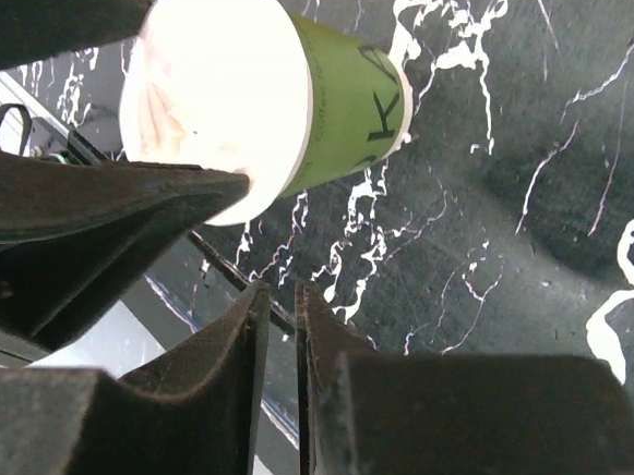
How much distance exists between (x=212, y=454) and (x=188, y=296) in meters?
0.357

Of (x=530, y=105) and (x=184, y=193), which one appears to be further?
(x=530, y=105)

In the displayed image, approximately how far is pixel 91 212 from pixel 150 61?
105 mm

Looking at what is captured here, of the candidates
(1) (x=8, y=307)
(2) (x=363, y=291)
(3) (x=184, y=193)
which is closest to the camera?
(1) (x=8, y=307)

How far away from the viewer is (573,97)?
0.197 meters

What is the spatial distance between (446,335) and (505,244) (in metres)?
0.060

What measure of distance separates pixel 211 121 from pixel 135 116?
0.041 m

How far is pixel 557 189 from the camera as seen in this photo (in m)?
0.208

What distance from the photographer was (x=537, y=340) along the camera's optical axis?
22.6 cm

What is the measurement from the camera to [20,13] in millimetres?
147

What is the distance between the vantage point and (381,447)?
31mm

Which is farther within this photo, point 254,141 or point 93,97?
point 93,97

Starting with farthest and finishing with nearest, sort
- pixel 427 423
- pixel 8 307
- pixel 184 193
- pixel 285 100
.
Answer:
pixel 285 100, pixel 184 193, pixel 8 307, pixel 427 423

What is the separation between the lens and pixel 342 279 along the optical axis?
0.292 m

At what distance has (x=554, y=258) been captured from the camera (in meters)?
0.214

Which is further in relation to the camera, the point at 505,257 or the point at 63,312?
the point at 505,257

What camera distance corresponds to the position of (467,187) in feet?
0.762

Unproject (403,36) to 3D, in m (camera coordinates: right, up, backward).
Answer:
(0.043, 0.101, -0.237)

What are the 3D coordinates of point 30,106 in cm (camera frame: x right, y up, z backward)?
(-33.1, 15.2, -53.0)

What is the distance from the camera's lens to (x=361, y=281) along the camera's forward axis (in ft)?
0.931

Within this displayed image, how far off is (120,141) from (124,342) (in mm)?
210

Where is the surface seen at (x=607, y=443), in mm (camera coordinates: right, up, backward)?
(19, -13, -31)

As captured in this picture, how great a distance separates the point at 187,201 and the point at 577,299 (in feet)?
0.571
